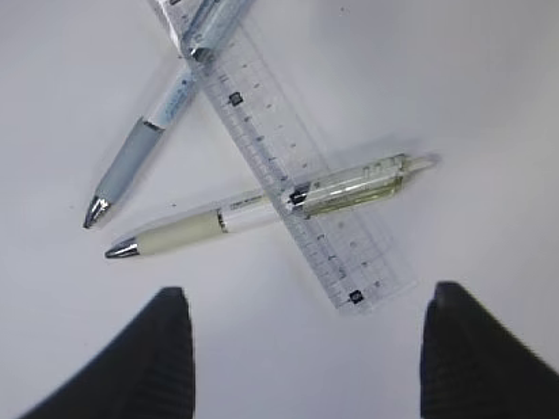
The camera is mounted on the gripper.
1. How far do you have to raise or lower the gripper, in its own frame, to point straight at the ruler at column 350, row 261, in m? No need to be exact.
down 0.09 m
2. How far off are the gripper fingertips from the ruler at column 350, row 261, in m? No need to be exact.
0.18 m
